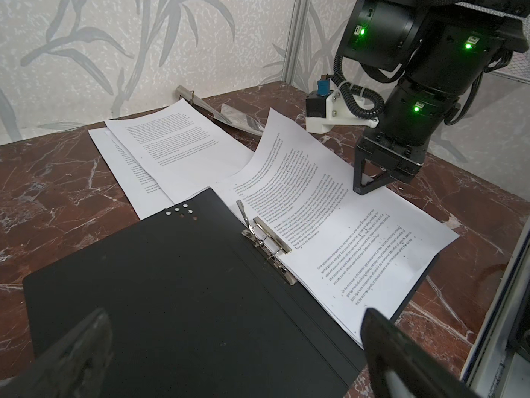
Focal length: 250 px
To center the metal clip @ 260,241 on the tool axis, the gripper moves 4 cm right and 15 cm down.
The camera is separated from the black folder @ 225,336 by 28 cm.
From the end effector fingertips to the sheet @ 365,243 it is 35 cm.
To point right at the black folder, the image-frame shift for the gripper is down.
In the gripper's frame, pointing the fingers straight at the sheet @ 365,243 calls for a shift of 20 cm right and 17 cm down.
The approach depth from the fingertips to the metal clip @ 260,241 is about 22 cm.
